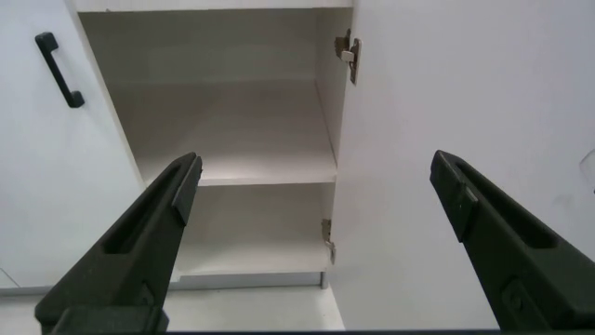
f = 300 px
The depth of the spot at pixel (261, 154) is 60.8 cm.
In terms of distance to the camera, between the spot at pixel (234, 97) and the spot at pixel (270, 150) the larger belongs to the spot at pixel (234, 97).
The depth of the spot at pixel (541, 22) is 16.6 cm.
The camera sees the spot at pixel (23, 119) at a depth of 49.1 cm.
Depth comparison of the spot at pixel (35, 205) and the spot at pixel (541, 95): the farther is the spot at pixel (35, 205).
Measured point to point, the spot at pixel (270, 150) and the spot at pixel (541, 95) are 48.3 cm apart.
